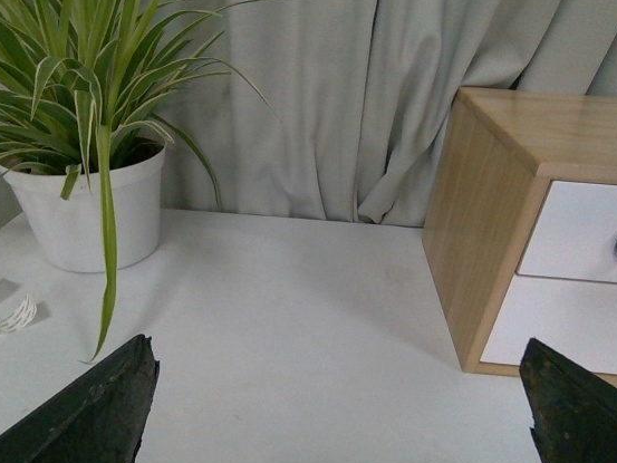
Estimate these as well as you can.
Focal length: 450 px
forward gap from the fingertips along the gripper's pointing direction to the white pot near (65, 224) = 34.8 cm.
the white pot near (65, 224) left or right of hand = Left.
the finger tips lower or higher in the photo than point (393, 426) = Higher.
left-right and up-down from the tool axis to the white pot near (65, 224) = Left by 24.8 cm, then down by 12.5 cm.
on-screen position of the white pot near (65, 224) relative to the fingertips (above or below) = Above.
